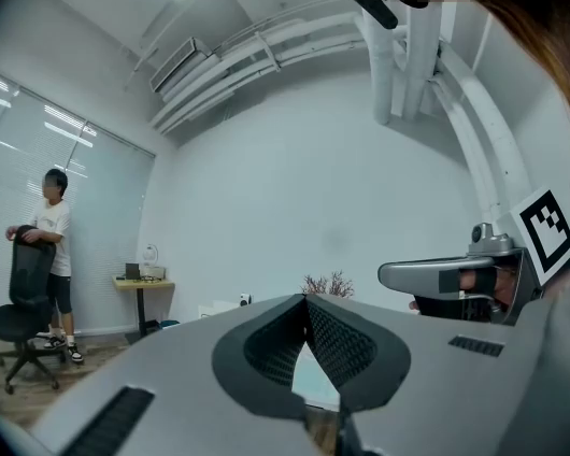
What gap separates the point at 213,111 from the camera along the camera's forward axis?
1.949 metres

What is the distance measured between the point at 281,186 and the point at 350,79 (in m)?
1.208

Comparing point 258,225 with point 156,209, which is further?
point 156,209

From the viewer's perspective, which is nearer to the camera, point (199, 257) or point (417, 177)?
point (417, 177)

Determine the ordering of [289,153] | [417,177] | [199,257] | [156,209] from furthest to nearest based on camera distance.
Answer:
[156,209] > [199,257] > [289,153] > [417,177]

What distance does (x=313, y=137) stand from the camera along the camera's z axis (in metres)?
1.125

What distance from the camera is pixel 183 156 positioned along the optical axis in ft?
6.770

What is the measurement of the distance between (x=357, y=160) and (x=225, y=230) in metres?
1.167

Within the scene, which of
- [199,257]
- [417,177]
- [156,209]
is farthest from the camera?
[156,209]

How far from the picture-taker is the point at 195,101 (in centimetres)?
149.6

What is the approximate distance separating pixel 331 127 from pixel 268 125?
63.5cm

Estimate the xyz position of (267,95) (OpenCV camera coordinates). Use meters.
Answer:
(-0.232, -1.472, 1.486)

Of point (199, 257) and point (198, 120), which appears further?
point (198, 120)

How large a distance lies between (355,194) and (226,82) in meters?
1.719

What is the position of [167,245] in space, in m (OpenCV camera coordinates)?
(-1.465, 0.236, 1.821)

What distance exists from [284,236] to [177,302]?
4.888ft

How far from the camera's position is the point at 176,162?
2.119m

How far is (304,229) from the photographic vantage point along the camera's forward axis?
1.037m

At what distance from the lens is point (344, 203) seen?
94.3cm

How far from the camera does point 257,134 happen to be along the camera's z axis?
1407 millimetres

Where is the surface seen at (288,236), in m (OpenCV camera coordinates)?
(0.025, 0.054, 1.084)

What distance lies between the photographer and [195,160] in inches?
73.08

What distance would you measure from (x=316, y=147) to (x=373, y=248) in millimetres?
810
